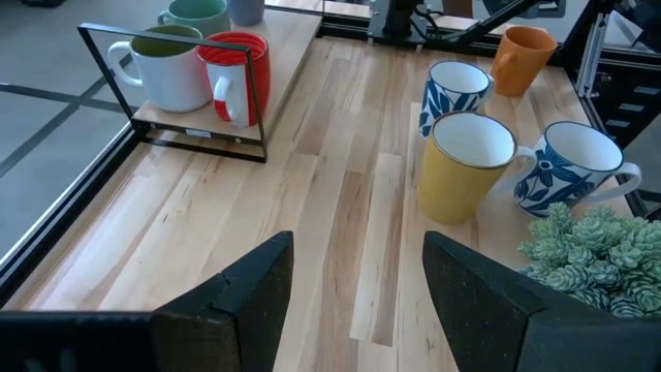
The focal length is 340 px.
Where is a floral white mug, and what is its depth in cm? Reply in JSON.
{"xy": [579, 172], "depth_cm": 36.5}
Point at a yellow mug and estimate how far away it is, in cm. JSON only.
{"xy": [471, 148], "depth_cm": 40.5}
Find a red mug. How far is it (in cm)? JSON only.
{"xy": [228, 71], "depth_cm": 38.4}
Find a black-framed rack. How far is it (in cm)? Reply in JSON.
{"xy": [251, 137], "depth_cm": 46.2}
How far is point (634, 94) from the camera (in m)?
0.703
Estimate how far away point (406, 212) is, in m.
0.448
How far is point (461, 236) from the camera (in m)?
0.427
